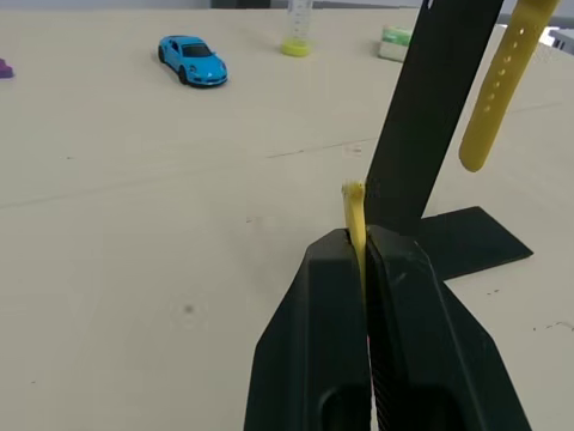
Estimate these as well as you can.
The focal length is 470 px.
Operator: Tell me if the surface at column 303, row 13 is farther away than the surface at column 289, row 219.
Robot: yes
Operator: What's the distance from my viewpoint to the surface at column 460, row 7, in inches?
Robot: around 7.0 inches
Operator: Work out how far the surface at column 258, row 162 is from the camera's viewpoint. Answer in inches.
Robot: around 14.0 inches
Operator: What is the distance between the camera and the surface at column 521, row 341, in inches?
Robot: around 9.6 inches
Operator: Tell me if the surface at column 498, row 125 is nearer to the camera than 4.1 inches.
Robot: no
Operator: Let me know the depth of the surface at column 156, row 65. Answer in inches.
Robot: around 18.9 inches
